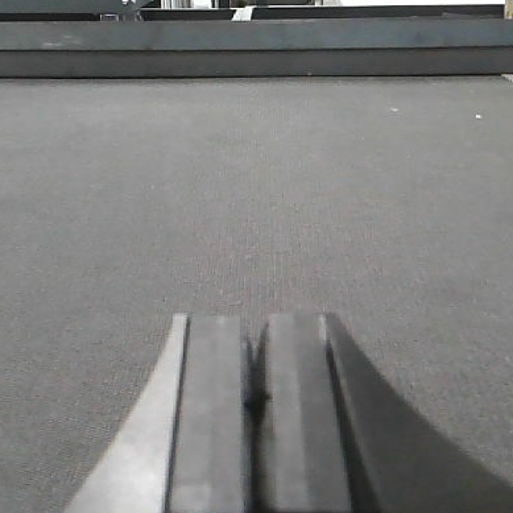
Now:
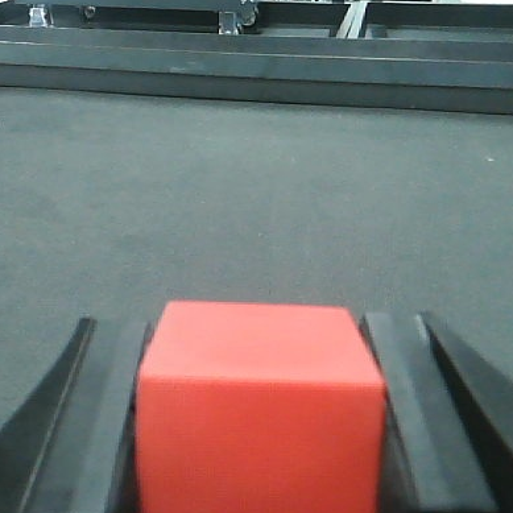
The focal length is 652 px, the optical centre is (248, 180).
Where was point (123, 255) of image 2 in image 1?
out of view
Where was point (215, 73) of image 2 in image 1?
[95, 47]
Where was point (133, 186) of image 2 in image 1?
out of view
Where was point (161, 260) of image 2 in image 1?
[32, 218]
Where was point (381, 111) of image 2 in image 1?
[278, 79]
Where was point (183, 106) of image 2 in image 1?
[60, 85]
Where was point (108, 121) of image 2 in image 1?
out of view
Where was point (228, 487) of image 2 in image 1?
out of view
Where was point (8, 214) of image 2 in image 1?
out of view
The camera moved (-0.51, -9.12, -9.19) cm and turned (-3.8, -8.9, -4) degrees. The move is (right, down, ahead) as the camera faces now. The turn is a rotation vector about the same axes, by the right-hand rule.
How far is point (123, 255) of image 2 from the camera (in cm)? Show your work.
In image 1: out of view, so can't triangulate
Estimated depth: about 63.9 cm
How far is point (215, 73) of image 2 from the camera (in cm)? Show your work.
In image 1: (95, 47)
Lens distortion: small
With the camera's turn undone = (95, 47) rotated by (3.8, 8.9, 4) degrees = (208, -2)
Parallax in y = -2 - 73 = -75 px
Pixels from centre = -2 - 180 = -182 px
Depth = (focal length * move down - pixels from centre * move ahead) / parallax = (652 * (-9.12) - (-182) * (-9.19)) / (-75) = (-5946.24 - 1672.58) / (-75) = -7618.82 / (-75) = 101.6 cm
